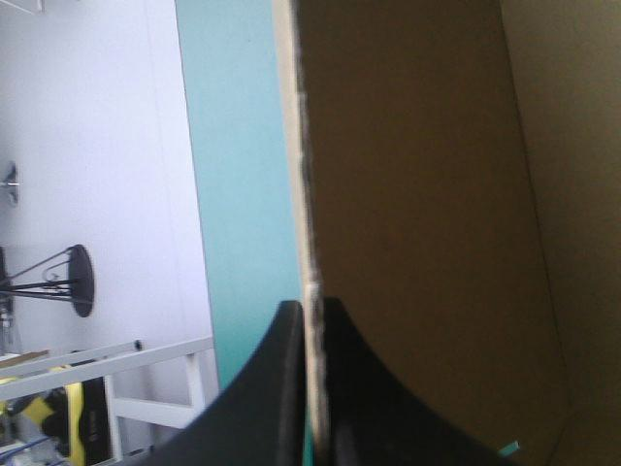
Operator: Could you estimate how much farther point (48,267) is from the camera than point (241,382)?
a) 162 cm
b) 294 cm
Robot: b
Operator: How much deeper does point (88,244) sit in the image than point (137,183)?
a) 132 cm
b) 60 cm
c) 89 cm
d) 40 cm
Robot: d
Operator: Could you work out the distance between point (109,231) and point (48,267)?
a) 52 cm
b) 29 cm
c) 172 cm
d) 95 cm
Robot: d
Operator: What's the depth of point (90,432) in this frame?
a) 519 cm
b) 237 cm
c) 1139 cm
Robot: b
Operator: How far does point (109,231) lie from the point of view of this shot?
a) 152 cm
b) 237 cm
Robot: b
Operator: Now find how far point (241,382) is from point (115,227).
a) 444 cm
b) 131 cm
c) 241 cm
Robot: c
Operator: Please tell me the depth of point (115,227) as seen from the camera.
a) 130 cm
b) 232 cm
c) 413 cm
d) 73 cm
Robot: b
